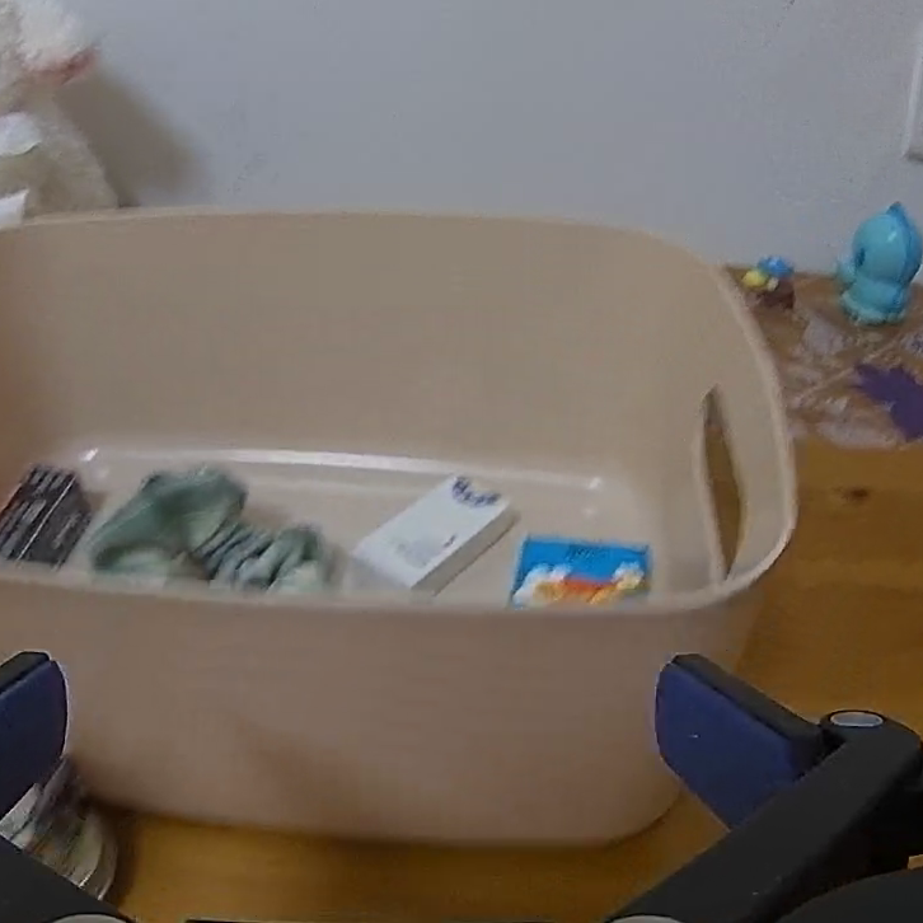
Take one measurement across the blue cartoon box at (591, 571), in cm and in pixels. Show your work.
Physical span ~ 5.0 cm
Endpoints: (514, 571), (650, 571)
Span in the image = 650 - 514 = 136 px
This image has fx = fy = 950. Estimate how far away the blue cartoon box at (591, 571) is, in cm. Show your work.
Depth = focal length * physical span / span in the image = 950 * 5.0 / 136 = 34.9 cm
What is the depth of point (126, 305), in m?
0.393
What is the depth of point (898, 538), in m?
0.373
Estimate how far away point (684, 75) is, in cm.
52.8
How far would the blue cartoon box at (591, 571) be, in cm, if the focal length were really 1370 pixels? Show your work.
Depth = focal length * physical span / span in the image = 1370 * 5.0 / 136 = 50.4 cm
